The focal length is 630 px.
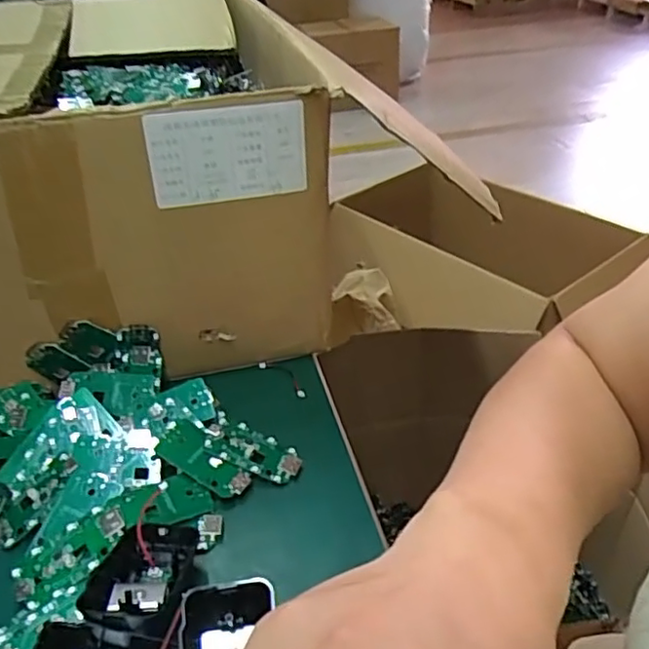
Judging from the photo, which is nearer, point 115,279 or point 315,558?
point 315,558

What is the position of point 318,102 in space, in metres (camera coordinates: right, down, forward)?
(-0.004, -0.141, 0.402)

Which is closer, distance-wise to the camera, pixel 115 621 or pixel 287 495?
pixel 115 621

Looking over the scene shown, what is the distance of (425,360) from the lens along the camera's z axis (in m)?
0.85

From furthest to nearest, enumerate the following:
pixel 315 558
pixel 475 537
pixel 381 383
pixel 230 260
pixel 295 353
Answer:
1. pixel 381 383
2. pixel 295 353
3. pixel 230 260
4. pixel 315 558
5. pixel 475 537

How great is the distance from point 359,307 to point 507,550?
107.5 cm

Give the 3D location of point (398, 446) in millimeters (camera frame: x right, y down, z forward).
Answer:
(109, 182, 937)

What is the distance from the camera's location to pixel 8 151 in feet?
1.20

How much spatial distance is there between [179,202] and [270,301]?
0.10m

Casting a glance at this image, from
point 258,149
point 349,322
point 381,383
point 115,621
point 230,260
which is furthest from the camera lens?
point 349,322

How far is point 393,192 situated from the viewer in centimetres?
161.5

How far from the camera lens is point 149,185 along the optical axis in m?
0.40

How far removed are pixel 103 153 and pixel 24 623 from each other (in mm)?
265

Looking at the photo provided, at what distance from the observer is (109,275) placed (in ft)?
1.39

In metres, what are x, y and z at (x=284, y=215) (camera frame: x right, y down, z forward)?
(-0.028, -0.075, 0.435)

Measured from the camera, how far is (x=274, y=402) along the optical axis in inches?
18.28

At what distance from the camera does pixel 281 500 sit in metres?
0.40

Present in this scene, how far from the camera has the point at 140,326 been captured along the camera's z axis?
0.45m

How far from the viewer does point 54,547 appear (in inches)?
13.94

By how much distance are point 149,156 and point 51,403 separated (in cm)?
18.0

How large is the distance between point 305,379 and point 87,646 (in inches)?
9.40

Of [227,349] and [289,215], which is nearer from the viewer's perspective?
[289,215]

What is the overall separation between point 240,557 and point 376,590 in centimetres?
22.6
